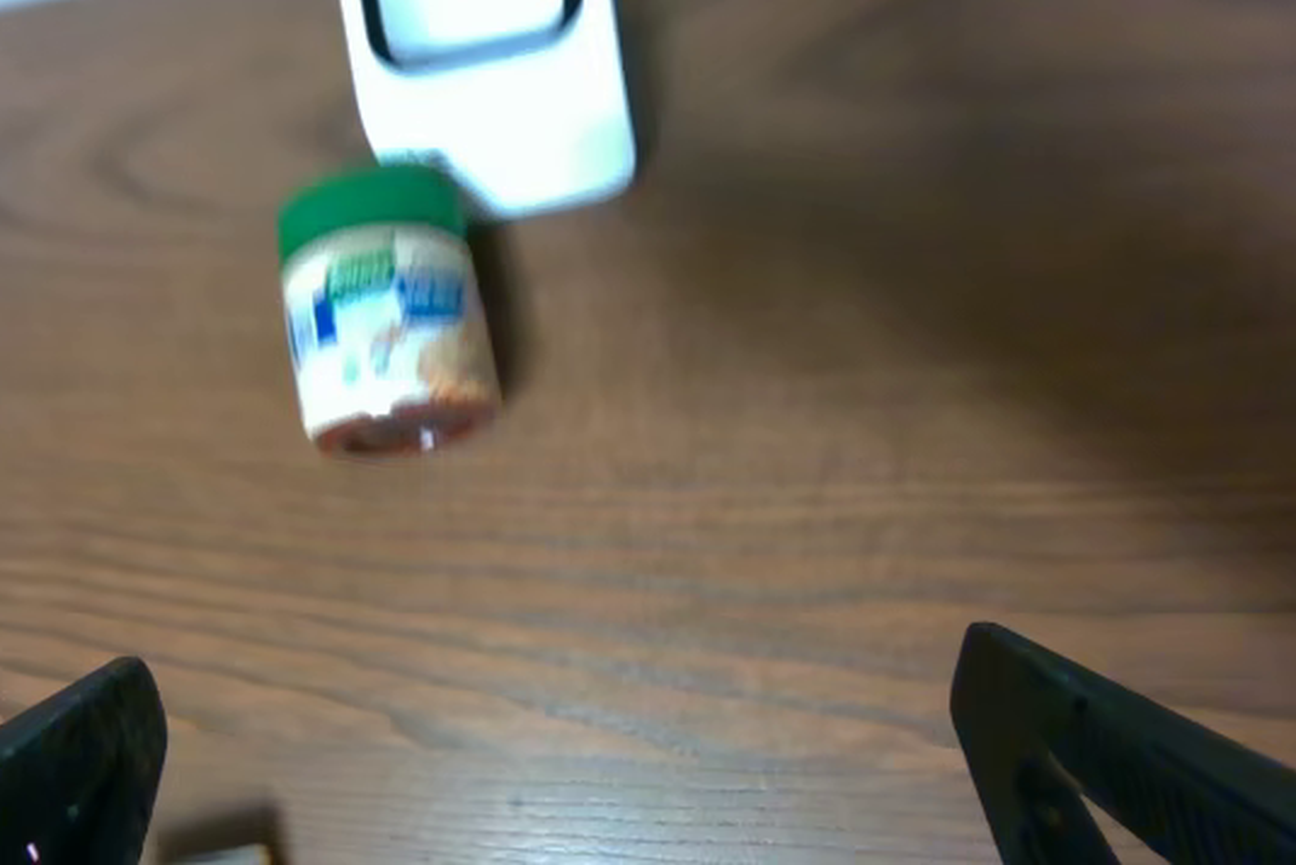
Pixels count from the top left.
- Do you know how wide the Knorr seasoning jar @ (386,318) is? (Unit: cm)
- roughly 6.3cm
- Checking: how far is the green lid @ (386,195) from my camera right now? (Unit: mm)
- roughly 259mm
